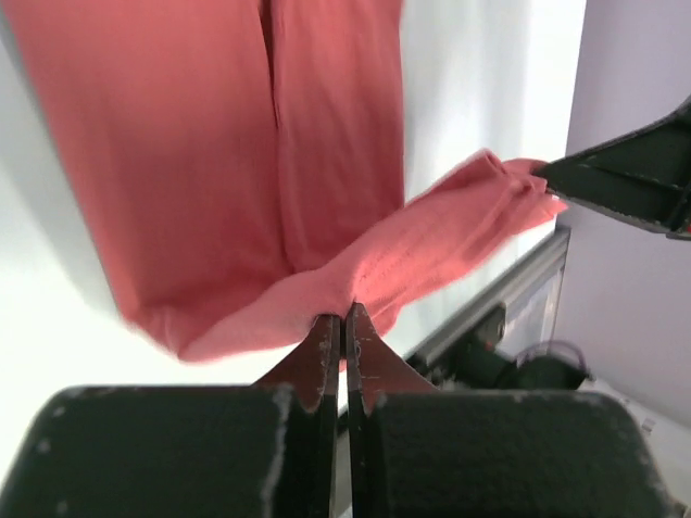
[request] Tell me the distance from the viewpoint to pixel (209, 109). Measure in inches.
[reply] It's roughly 9 inches from the lens.
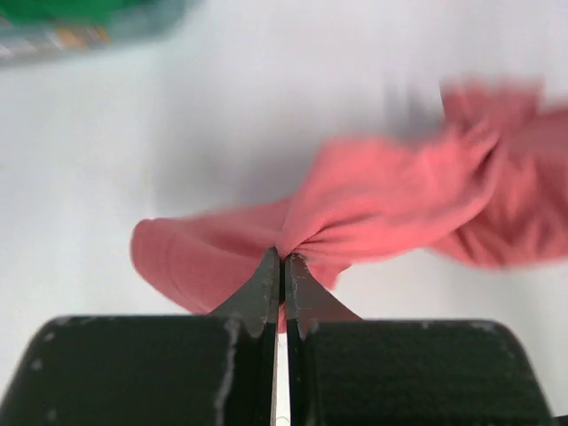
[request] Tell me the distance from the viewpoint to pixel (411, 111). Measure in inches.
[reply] It's roughly 16 inches from the lens.
